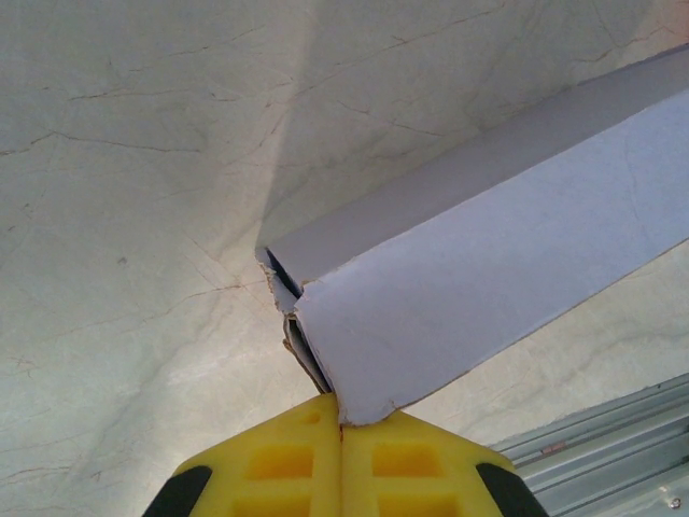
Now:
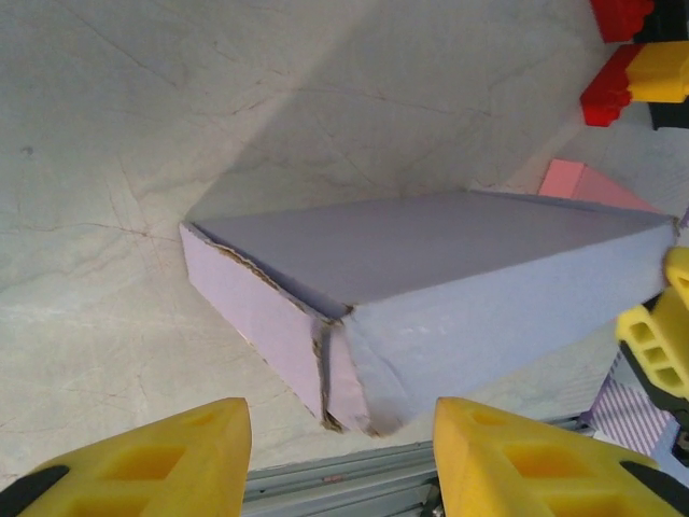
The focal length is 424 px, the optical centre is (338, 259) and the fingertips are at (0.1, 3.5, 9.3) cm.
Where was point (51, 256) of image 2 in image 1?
[177, 333]
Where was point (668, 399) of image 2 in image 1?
out of view
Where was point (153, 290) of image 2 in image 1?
[268, 329]
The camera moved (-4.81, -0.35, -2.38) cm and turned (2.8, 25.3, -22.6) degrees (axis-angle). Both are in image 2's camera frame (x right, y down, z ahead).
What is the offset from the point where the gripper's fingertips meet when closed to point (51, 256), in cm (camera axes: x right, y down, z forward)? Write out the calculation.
Match in image 1: (177, 333)
Lens distortion: small
Corrected for the turn = (177, 333) rotated by (-2.8, -25.3, 22.6) degrees = (-131, 246)
Parallax in x = -131 − 51 = -182 px
Pixels from centre = -131 − 338 = -469 px
Depth = (focal length × move right − pixels from centre × move ahead) / parallax = (424 × (-4.81) − (-469) × (-2.38)) / (-182) = (-2039.44 − 1116.22) / (-182) = -3155.66 / (-182) = 17.3 cm
Right of the camera = (x − centre x) × depth / focal length = (51 − 338) × 17.3 / 424 = -11.7 cm
Down from the camera = (y − centre y) × depth / focal length = (256 − 259) × 17.3 / 424 = -0.1 cm
From the fingertips = (right, down, depth) − fingertips = (-11.7, -0.1, 17.3) − (0.1, 3.5, 9.3) = (-11.8, -3.6, 8.0) cm
Would the fingertips close on that exact spot? no
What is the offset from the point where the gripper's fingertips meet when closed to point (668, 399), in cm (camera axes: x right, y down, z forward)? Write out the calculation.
Match in image 1: out of view, so can't triangulate
Estimated depth ≈ 20.9 cm
Right of the camera ≈ 16.5 cm
Down from the camera ≈ 7.0 cm
From the fingertips = (right, down, depth) − fingertips = (16.5, 7.0, 20.9) − (0.1, 3.5, 9.3) = (16.4, 3.5, 11.6) cm
Would the fingertips close on that exact spot? no
